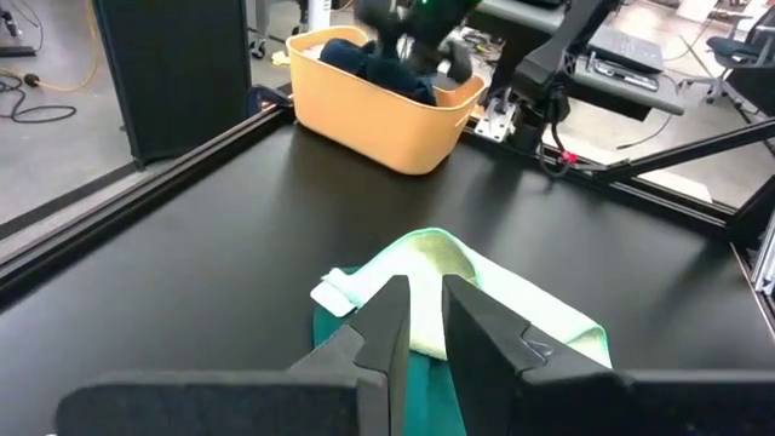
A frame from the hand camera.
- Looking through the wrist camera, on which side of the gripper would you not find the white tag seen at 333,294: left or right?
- right
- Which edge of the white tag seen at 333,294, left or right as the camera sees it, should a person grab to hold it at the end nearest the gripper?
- right
